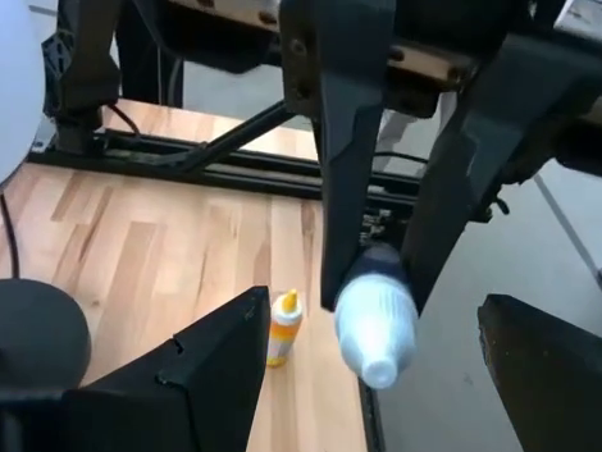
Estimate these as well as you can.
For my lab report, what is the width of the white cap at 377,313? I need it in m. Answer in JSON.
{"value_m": 0.016}
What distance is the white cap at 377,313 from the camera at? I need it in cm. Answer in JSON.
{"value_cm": 8.2}
